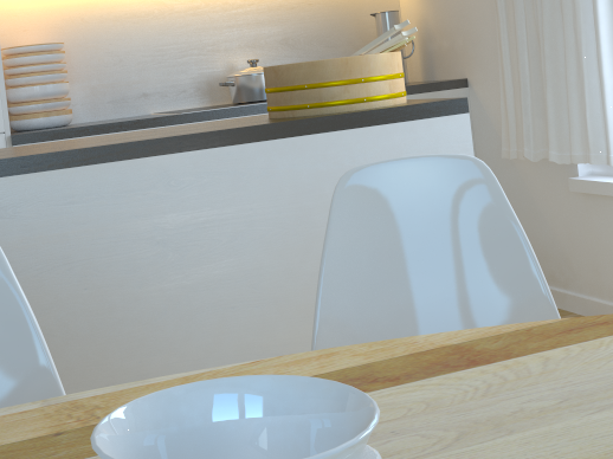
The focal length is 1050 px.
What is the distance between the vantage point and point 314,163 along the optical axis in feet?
8.26

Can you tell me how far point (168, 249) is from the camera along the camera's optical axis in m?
2.41

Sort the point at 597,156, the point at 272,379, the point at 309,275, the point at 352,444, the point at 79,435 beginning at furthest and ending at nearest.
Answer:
the point at 597,156 → the point at 309,275 → the point at 79,435 → the point at 272,379 → the point at 352,444

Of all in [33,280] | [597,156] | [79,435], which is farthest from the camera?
[597,156]

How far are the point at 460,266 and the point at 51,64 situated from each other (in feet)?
9.81

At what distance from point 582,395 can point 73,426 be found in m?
0.51

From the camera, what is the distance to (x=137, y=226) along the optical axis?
93.8 inches

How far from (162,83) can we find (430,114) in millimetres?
2400

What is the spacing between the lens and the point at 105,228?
236cm

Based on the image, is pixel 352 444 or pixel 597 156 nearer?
pixel 352 444

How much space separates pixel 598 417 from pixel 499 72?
3.44 metres

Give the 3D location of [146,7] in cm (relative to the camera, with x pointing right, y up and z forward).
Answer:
(-74, 101, 471)

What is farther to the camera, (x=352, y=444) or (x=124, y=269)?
(x=124, y=269)

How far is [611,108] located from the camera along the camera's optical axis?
11.9ft

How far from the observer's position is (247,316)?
250 centimetres

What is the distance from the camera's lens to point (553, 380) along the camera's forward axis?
1080mm

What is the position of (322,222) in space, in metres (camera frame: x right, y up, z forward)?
(0.04, 0.02, 2.54)

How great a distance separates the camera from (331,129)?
2.52 m

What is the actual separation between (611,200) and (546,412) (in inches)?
119

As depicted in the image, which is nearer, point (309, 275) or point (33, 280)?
point (33, 280)

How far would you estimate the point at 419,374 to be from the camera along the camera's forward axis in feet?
3.78

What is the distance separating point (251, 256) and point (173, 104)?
2452 millimetres

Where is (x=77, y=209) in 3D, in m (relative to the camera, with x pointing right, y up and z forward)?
(-0.51, 0.04, 2.33)
